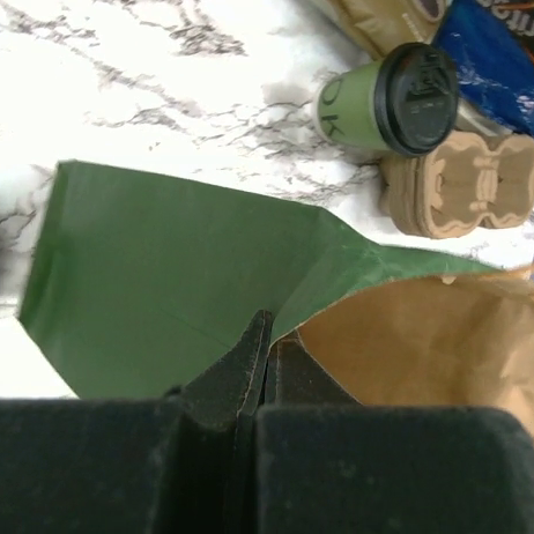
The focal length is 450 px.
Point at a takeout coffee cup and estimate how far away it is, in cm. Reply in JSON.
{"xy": [394, 103], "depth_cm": 34.2}
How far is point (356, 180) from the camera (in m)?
0.490
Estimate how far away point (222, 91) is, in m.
0.387
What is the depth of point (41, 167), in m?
0.320
